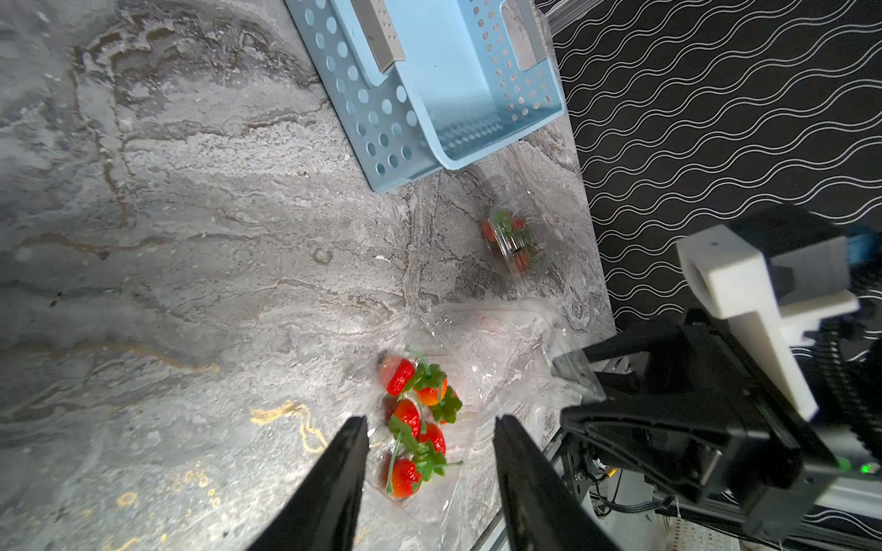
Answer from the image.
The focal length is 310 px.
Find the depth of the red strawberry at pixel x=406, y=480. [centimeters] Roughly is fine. 21 centimeters.
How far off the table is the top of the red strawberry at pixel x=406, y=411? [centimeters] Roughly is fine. 2 centimeters.
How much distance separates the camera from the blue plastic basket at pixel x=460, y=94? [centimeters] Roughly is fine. 37 centimeters.
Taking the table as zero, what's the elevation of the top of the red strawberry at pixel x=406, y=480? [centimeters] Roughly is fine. 2 centimeters.
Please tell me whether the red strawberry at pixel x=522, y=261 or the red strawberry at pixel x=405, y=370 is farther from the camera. The red strawberry at pixel x=522, y=261.
